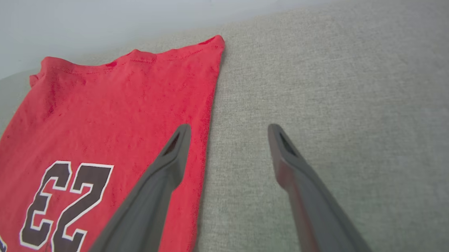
Please report the distance between the lens and the spot at (112, 104). Answer in metres.
=> 0.231
The garment at (103, 108): less than 0.39m from camera? Return a boolean.
=> True
Relative to the spot at (336, 144), how far back does the spot at (199, 42) sit (metres)?
=> 0.102
